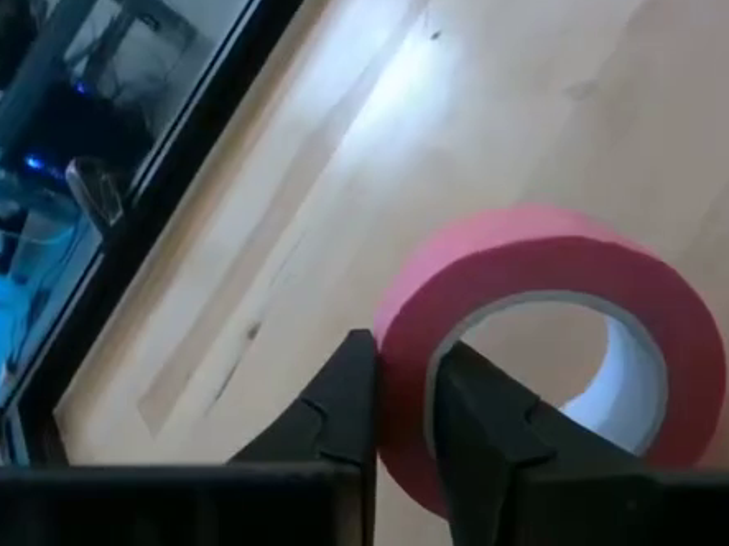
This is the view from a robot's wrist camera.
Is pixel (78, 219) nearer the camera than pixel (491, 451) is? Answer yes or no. no
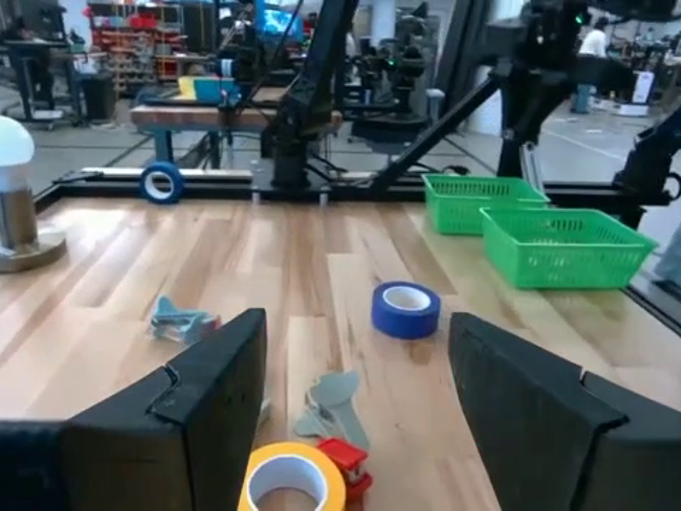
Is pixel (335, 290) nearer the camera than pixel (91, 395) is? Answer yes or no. no
